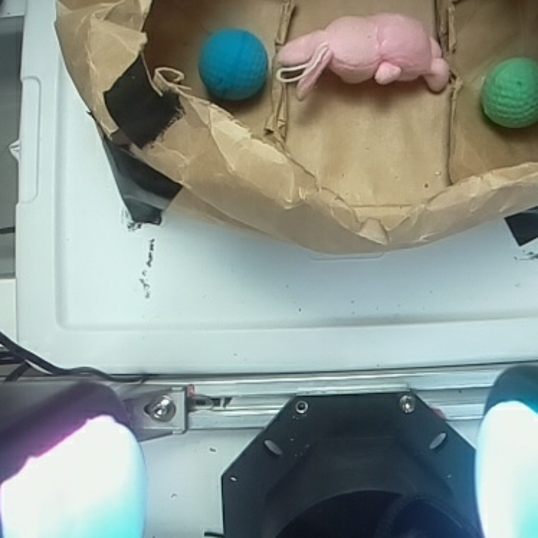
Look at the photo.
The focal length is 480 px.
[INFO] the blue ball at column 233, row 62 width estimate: 4.0 cm.
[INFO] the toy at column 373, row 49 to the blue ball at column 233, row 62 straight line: 7.9 cm.
